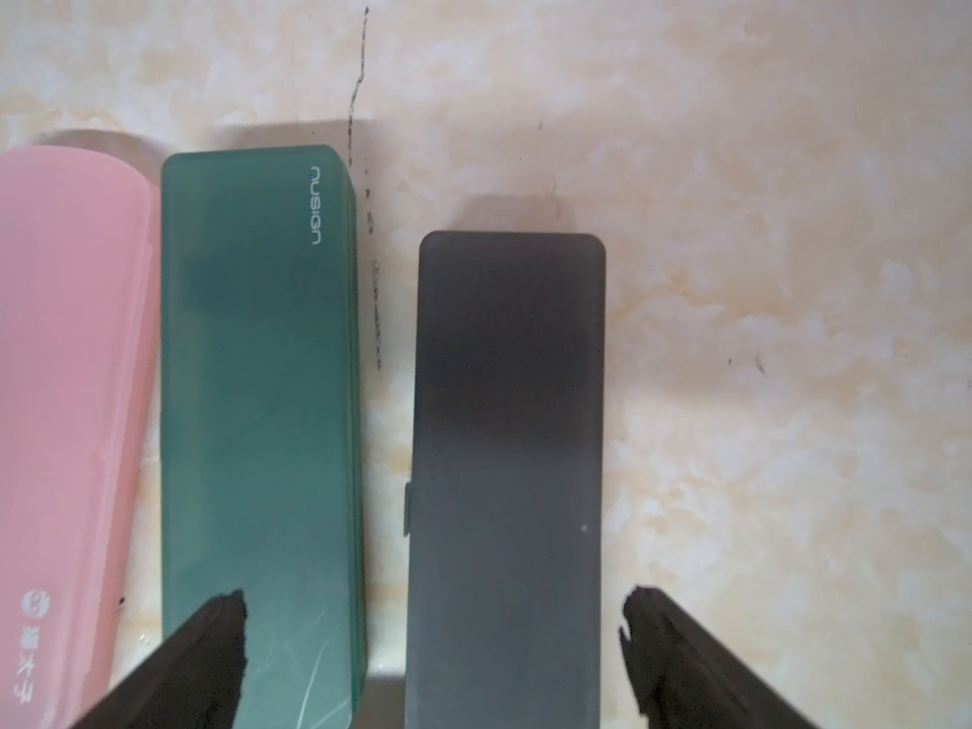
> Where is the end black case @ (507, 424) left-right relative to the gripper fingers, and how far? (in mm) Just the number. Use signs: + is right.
+23
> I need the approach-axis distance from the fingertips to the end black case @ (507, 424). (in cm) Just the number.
7.7
